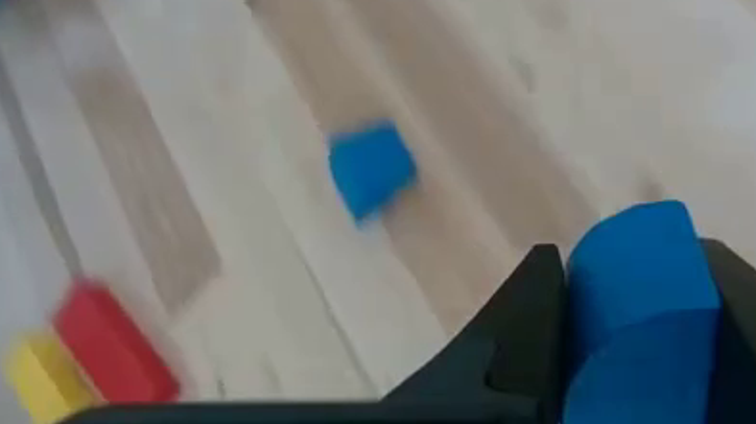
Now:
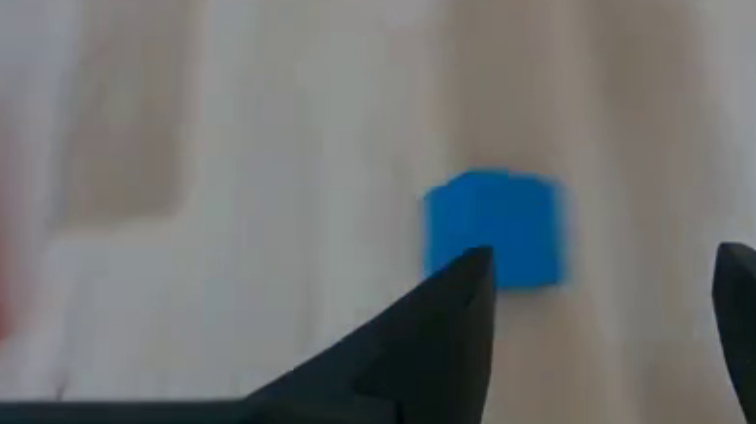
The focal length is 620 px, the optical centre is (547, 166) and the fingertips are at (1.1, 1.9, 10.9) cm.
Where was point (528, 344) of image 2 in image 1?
[418, 227]
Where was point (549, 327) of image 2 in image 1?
[426, 213]
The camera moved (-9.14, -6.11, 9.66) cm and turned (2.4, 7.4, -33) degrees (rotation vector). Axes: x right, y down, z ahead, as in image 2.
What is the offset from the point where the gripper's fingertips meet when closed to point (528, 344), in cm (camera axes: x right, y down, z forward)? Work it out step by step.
In image 1: (418, 227)
Lens distortion: small
Without the rotation = (418, 227) rotated by (-2.4, -7.4, 33) degrees = (315, 148)
Disparity in x = 315 − 528 = -213 px
Pixels from centre = 315 − 547 = -232 px
Depth = (focal length × move right − pixels from centre × move ahead) ÷ disparity = (620 × (-9.14) − (-232) × 9.66) ÷ (-213) = (-5666.8 − (-2241.12)) ÷ (-213) = -3425.68 ÷ (-213) = 16.1 cm
Right of the camera = (x − centre x) × depth ÷ focal length = (528 − 547) × 16.1 ÷ 620 = -0.5 cm
Down from the camera = (y − centre y) × depth ÷ focal length = (344 − 166) × 16.1 ÷ 620 = 4.6 cm
From the fingertips = (right, down, depth) − fingertips = (-0.5, 4.6, 16.1) − (1.1, 1.9, 10.9) = (-1.6, 2.7, 5.2) cm
Would closing now pinch that exact spot? no
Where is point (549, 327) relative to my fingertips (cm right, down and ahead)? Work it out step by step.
In image 1: (426, 213)
Lens distortion: small
Without the rotation = (426, 213) rotated by (-2.4, -7.4, 33) degrees = (331, 141)
Disparity in x = 331 − 549 = -218 px
Pixels from centre = 331 − 547 = -216 px
Depth = (focal length × move right − pixels from centre × move ahead) ÷ disparity = (620 × (-9.14) − (-216) × 9.66) ÷ (-218) = (-5666.8 − (-2086.56)) ÷ (-218) = -3580.24 ÷ (-218) = 16.4 cm
Right of the camera = (x − centre x) × depth ÷ focal length = (549 − 547) × 16.4 ÷ 620 = 0.1 cm
Down from the camera = (y − centre y) × depth ÷ focal length = (327 − 166) × 16.4 ÷ 620 = 4.3 cm
From the fingertips = (right, down, depth) − fingertips = (0.1, 4.3, 16.4) − (1.1, 1.9, 10.9) = (-1.0, 2.4, 5.5) cm
Would closing now pinch that exact spot? no
